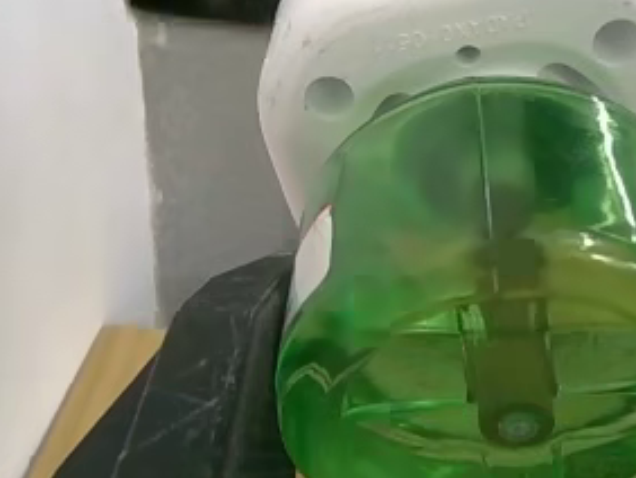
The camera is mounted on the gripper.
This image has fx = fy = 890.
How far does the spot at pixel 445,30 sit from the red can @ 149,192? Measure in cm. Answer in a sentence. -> This photo doesn't show any red can.
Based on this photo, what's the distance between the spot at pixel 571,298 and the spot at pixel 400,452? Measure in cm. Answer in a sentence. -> As the crow flies, the spot at pixel 571,298 to the spot at pixel 400,452 is 2.1 cm.
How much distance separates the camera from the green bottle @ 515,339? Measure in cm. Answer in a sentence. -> From the viewpoint of this photo, the green bottle @ 515,339 is 7.2 cm away.
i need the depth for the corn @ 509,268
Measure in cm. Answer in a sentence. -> I can't spot any corn.
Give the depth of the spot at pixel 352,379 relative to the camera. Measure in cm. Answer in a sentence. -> Along the camera's viewing axis, the spot at pixel 352,379 is 7.3 cm out.
